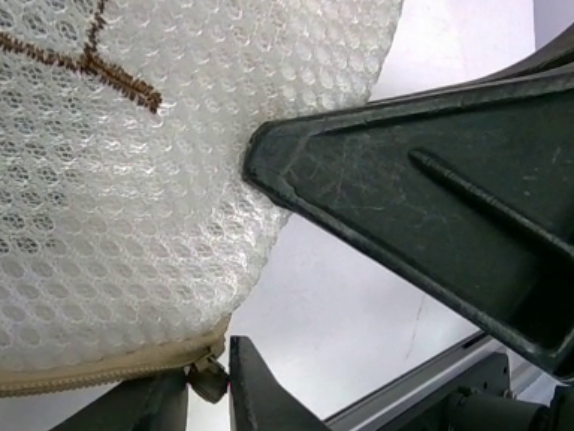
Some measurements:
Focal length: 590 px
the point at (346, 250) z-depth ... 35.1 centimetres
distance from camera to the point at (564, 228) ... 13.6 centimetres
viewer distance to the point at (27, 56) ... 8.3 centimetres
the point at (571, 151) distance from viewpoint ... 13.4 centimetres
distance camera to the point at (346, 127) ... 12.4 centimetres
